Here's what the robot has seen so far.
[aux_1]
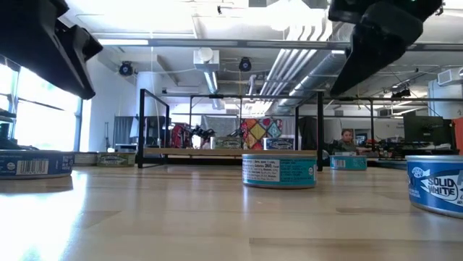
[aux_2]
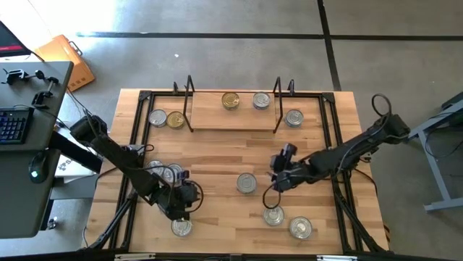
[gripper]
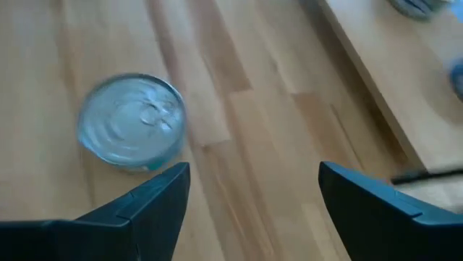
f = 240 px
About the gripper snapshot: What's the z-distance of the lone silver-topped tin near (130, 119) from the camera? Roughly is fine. ~20 centimeters
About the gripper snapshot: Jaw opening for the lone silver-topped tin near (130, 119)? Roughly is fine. ~9 centimeters
